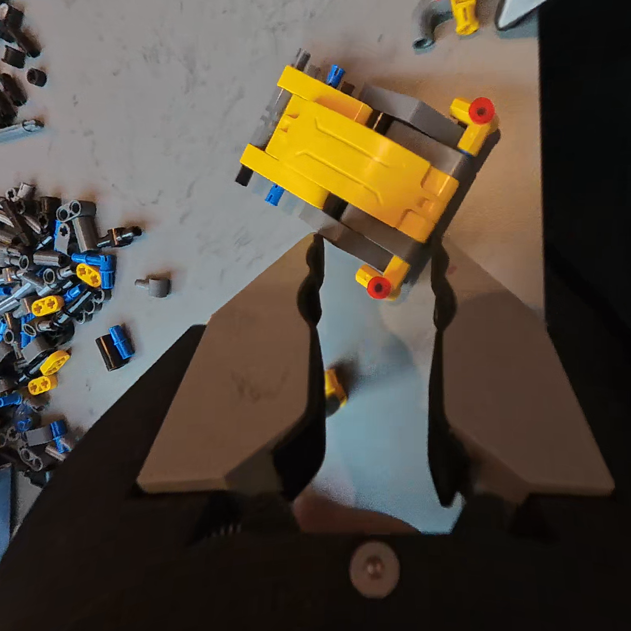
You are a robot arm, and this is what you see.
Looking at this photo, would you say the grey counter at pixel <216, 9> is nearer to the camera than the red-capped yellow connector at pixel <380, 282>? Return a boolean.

false

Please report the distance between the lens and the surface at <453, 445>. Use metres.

around 0.069 metres

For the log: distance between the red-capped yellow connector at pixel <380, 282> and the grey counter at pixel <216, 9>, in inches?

around 5.4 inches

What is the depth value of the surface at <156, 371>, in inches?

around 3.5 inches

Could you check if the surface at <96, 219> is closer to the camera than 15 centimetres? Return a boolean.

false

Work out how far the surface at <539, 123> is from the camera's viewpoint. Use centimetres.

around 12.7 centimetres

